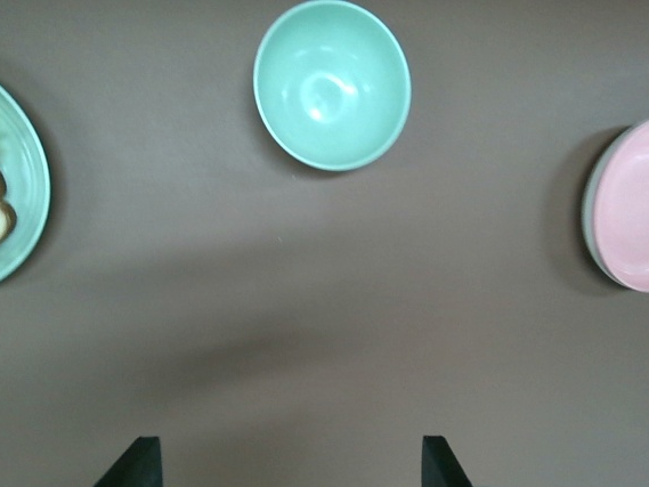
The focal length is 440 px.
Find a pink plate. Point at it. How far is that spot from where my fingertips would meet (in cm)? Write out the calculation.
Where the fingertips would meet: pixel (292, 445), depth ≈ 16.4 cm
Pink plate: pixel (642, 205), depth ≈ 51.6 cm
Forward = object depth − fingertip depth = 51.6 − 16.4 = 35.2 cm
Right of the fingertips ≈ 39.0 cm
Down from the fingertips ≈ -14.8 cm
Distance = √(forward² + right² + down²) = √(35.2² + 39.0² + (-14.8)²) = 54.6 cm
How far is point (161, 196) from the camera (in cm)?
40.4
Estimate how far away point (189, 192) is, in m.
0.409
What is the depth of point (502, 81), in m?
0.459
